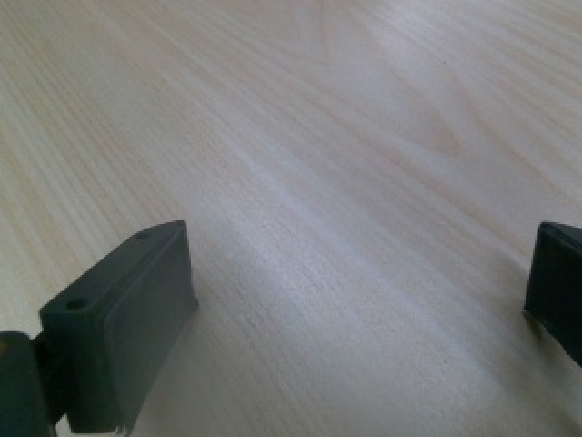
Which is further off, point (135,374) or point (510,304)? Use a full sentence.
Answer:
Of point (135,374) and point (510,304), the camera is farther from point (510,304).
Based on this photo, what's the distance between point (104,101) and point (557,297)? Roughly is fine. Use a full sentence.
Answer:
The 3D distance between point (104,101) and point (557,297) comes to 6 in.
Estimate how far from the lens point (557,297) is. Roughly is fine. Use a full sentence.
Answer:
The image puts point (557,297) at a depth of 3 in.
